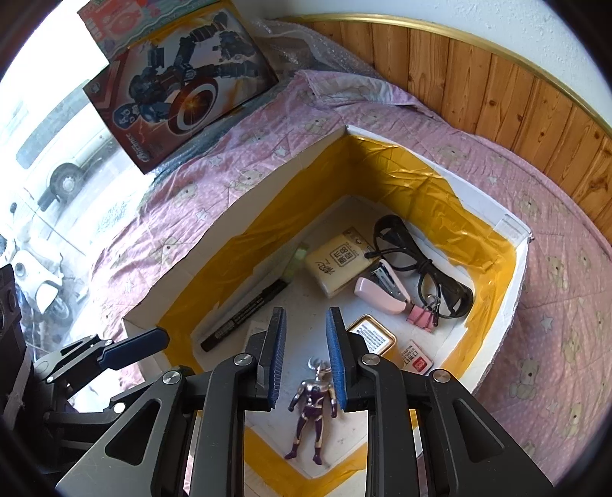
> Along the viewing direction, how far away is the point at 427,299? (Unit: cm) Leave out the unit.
23.6
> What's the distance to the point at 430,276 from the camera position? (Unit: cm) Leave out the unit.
24.6
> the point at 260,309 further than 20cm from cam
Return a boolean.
True
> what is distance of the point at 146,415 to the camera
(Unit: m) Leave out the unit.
0.049
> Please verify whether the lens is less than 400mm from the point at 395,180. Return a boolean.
True
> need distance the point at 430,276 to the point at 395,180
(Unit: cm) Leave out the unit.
11.7
